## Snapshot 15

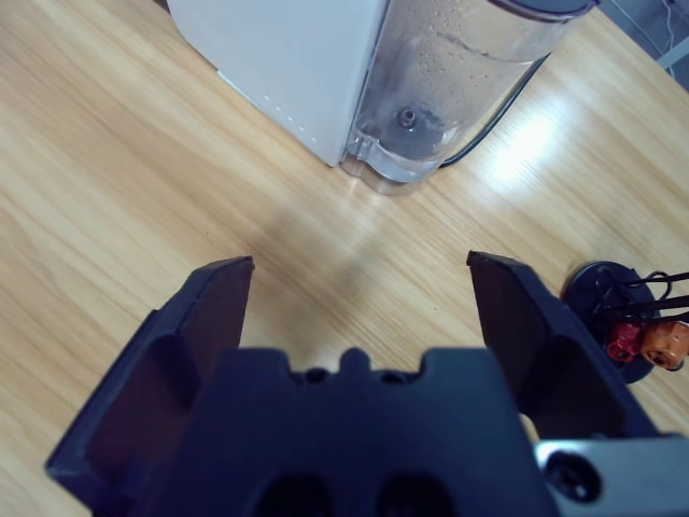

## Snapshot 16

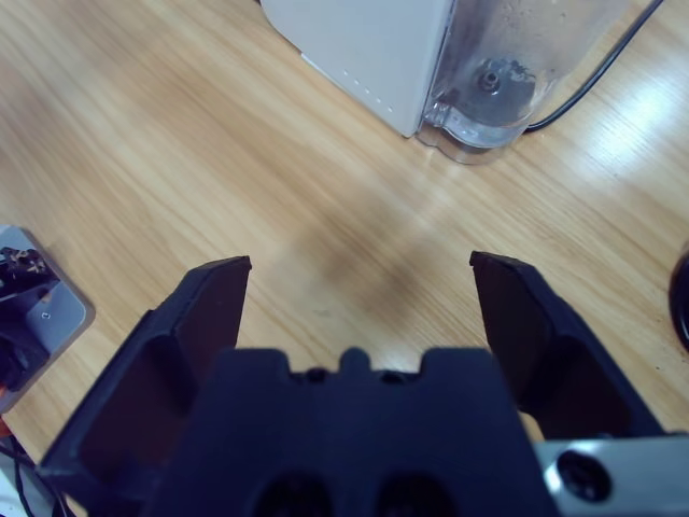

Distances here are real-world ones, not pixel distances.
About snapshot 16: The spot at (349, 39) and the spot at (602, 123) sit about 22.1 cm from each other.
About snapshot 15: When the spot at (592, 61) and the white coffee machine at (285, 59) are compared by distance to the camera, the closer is the white coffee machine at (285, 59).
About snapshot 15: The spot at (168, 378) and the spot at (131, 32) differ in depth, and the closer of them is the spot at (168, 378).
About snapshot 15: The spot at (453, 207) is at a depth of 28.6 cm.
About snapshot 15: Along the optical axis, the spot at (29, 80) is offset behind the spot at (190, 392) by 15.1 cm.
